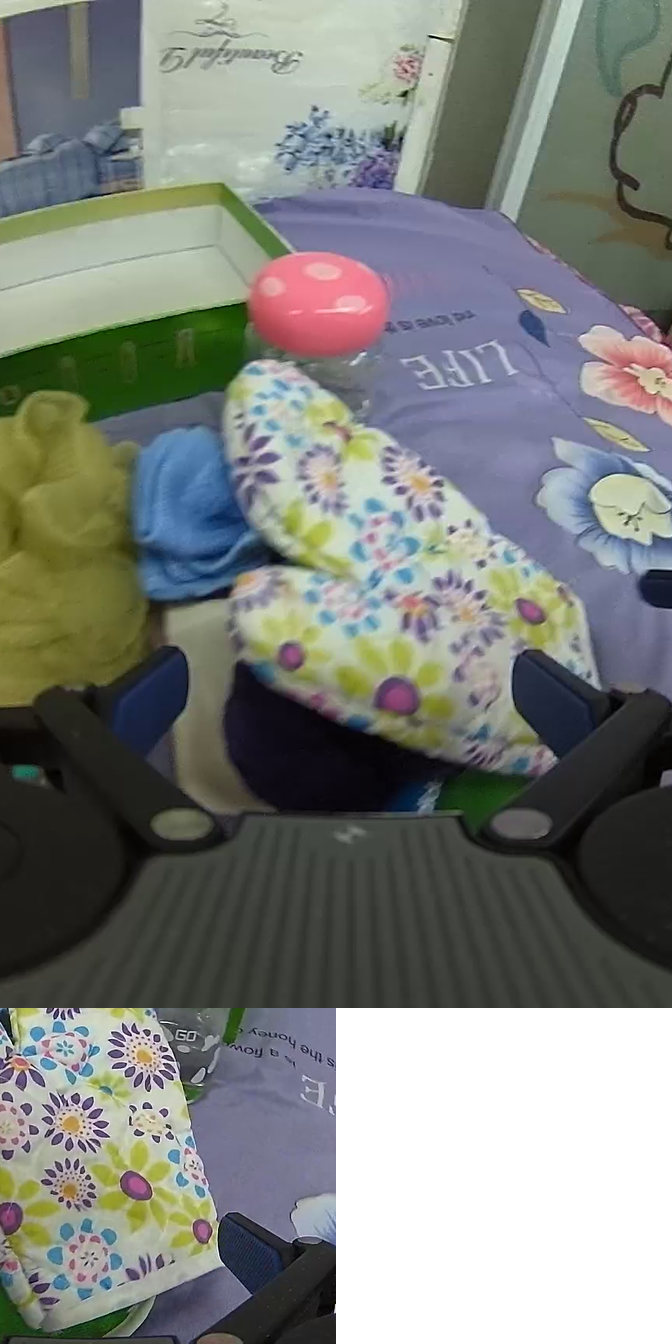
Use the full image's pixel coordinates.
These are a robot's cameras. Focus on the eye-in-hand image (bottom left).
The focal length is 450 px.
The picture puts the spot at pixel x=169, y=1013 at a depth of 0.275 meters.
The distance separating the spot at pixel x=13, y=1131 and the spot at pixel x=273, y=1231 is roughly 0.160 meters.
Between the spot at pixel x=13, y=1131 and the spot at pixel x=28, y=1022, the one more in the foreground is the spot at pixel x=13, y=1131.
